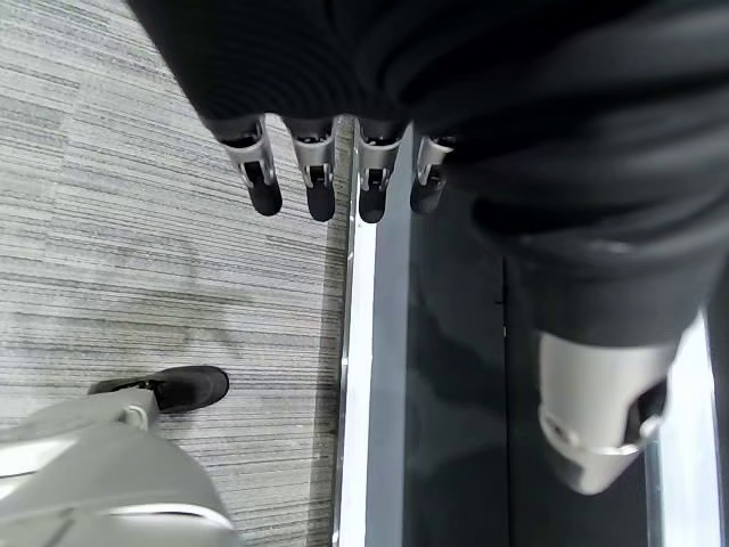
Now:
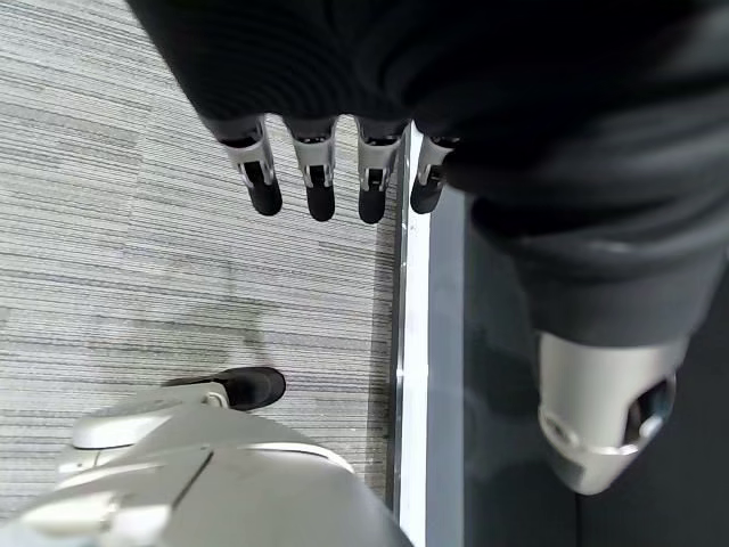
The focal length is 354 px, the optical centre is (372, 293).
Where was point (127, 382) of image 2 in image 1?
[51, 384]
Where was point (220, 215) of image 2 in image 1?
[157, 205]
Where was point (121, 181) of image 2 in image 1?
[43, 165]
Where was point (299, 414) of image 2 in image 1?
[243, 412]
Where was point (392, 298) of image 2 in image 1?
[342, 293]
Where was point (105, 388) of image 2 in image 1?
[26, 390]
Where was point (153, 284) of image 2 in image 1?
[80, 278]
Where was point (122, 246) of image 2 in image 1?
[44, 237]
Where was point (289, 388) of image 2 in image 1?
[234, 386]
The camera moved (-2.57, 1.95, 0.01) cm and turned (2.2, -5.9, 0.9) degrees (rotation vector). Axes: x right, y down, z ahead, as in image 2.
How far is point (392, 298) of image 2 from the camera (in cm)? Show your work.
Same point in image 1: (342, 293)
Lens distortion: small
Corrected for the turn = (342, 293) rotated by (-2.2, 5.9, -0.9) degrees = (379, 307)
Shift in x = 379 - 392 = -13 px
Pixels from centre = 379 - 372 = 7 px
Depth = (focal length · move right - pixels from centre · move ahead) / shift = (354 · (-2.57) - 7 · 0.01) / (-13) = (-909.78 - 0.07) / (-13) = -909.85 / (-13) = 70.0 cm
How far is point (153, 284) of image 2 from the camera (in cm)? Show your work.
Same point in image 1: (80, 278)
Lens distortion: small
Corrected for the turn = (80, 278) rotated by (-2.2, 5.9, -0.9) degrees = (137, 296)
Shift in x = 137 - 153 = -16 px
Pixels from centre = 137 - 372 = -235 px
Depth = (focal length · move right - pixels from centre · move ahead) / shift = (354 · (-2.57) - (-235) · 0.01) / (-16) = (-909.78 - (-2.35)) / (-16) = -907.43 / (-16) = 56.7 cm
